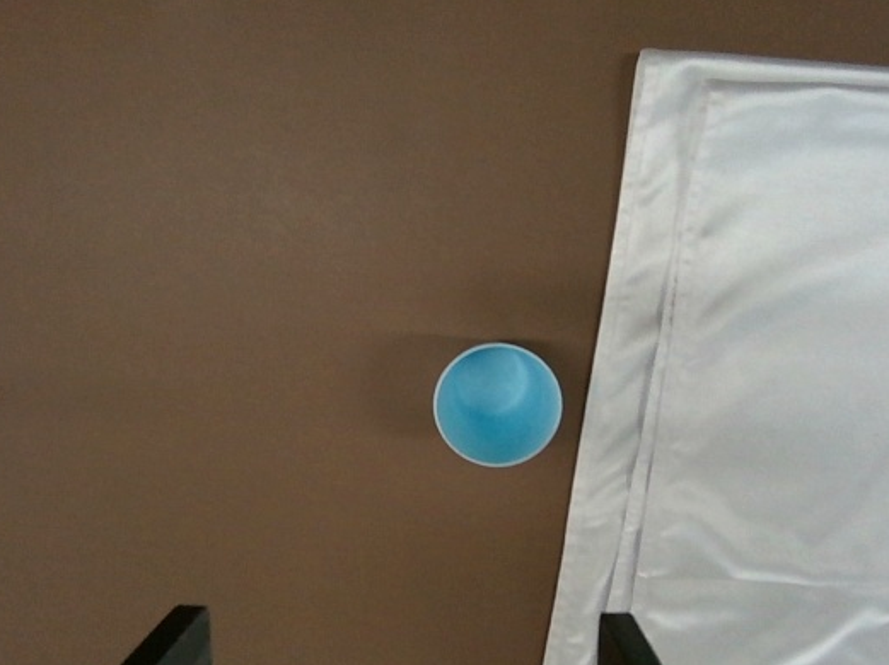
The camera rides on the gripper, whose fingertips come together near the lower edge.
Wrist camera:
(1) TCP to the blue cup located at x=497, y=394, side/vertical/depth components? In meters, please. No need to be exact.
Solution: Move the gripper 0.05 m to the right, 0.03 m up and 0.32 m forward.
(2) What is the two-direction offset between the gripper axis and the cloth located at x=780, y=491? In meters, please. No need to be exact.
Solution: To center the cloth located at x=780, y=491 on the tool axis, the gripper moves 0.26 m to the right and 0.04 m down.
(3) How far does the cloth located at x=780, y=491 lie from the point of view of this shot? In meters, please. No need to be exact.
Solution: It's roughly 0.49 m from the lens.
